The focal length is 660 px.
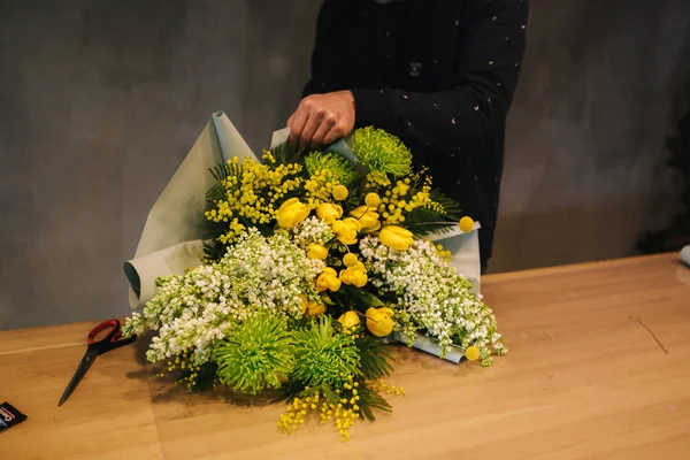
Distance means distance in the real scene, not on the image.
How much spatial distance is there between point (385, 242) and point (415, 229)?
93 millimetres

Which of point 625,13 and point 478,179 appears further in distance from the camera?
point 625,13

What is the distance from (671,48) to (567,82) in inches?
18.9

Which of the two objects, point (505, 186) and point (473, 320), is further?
point (505, 186)

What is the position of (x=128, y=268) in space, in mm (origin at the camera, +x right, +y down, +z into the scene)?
(-311, 55, 944)

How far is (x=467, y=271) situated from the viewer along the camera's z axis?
1.14 meters

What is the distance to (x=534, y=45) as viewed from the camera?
241 cm

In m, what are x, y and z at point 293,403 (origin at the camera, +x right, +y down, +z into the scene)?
(-0.07, 0.24, 0.91)

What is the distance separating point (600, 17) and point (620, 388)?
1.86 m

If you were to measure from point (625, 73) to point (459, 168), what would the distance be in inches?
56.5

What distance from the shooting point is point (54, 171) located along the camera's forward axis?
1.95 m

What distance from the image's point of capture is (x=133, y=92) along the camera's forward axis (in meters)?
1.96

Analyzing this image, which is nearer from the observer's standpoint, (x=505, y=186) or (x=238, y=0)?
(x=238, y=0)

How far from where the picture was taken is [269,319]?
35.4 inches

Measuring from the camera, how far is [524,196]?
2658mm

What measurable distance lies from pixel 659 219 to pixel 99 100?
93.2 inches

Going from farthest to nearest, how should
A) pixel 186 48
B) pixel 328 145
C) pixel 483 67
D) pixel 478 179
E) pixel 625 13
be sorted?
1. pixel 625 13
2. pixel 186 48
3. pixel 478 179
4. pixel 483 67
5. pixel 328 145

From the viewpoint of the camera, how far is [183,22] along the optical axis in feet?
6.38

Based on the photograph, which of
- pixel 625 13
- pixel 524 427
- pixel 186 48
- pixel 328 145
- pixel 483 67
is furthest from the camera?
pixel 625 13

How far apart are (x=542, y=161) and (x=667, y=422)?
180cm

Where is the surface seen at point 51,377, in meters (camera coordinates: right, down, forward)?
(-0.43, 0.22, 0.96)

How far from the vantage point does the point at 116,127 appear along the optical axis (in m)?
1.97

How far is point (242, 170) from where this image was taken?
1.02m
